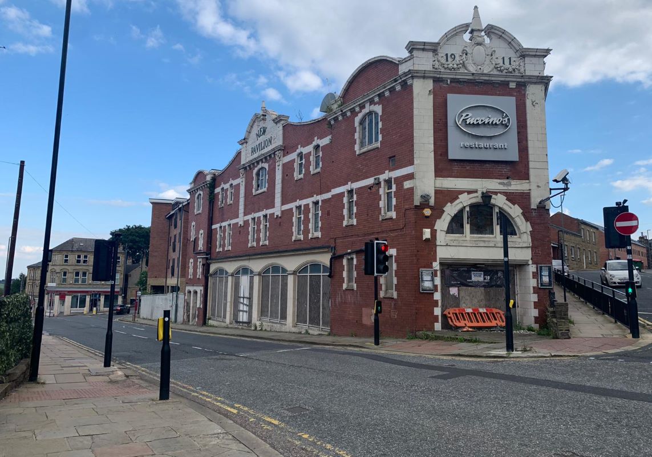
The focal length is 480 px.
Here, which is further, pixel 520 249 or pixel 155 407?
pixel 520 249

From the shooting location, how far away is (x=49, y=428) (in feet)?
21.6

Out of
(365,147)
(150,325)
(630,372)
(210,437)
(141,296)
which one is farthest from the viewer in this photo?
(141,296)

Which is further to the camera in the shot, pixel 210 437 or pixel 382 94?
pixel 382 94

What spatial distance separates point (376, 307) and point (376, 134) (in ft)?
28.5

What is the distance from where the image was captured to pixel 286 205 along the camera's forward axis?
29.5 metres

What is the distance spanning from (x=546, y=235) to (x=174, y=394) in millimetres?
15606

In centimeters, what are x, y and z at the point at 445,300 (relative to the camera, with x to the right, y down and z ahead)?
(472, 283, 1906)

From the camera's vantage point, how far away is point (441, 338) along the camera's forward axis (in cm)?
1767

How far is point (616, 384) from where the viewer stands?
349 inches

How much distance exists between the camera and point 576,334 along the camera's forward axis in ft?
55.1

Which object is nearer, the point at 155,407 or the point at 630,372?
the point at 155,407

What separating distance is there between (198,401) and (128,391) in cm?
183

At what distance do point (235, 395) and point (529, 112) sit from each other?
1667 centimetres

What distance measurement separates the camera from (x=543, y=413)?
22.8 ft

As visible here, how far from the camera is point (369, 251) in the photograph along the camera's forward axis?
55.5 ft

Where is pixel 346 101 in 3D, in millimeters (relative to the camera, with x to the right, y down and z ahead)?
(1037, -6382, 24344)

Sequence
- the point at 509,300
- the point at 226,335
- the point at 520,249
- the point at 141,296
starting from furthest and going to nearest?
1. the point at 141,296
2. the point at 226,335
3. the point at 520,249
4. the point at 509,300

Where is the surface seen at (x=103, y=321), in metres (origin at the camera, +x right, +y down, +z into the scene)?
(-24.02, 10.01, 52.03)

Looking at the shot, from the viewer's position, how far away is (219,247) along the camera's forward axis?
125 feet

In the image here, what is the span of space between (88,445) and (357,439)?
327 cm

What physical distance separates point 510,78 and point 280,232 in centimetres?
1581

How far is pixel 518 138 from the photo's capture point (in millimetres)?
19641
